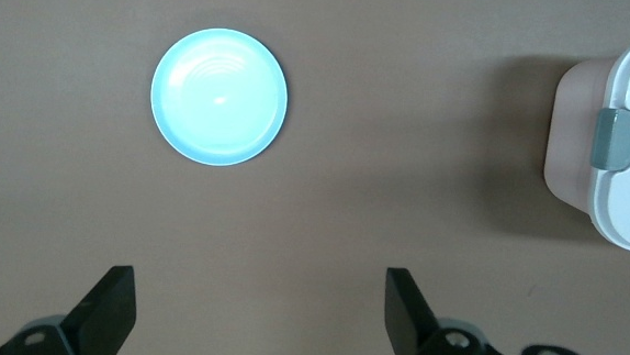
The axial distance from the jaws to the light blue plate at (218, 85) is 17.0 inches.
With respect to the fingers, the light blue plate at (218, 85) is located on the left.
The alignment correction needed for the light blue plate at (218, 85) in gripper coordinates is 3.3 inches left and 3.5 inches up.
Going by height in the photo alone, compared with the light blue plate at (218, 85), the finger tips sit lower.
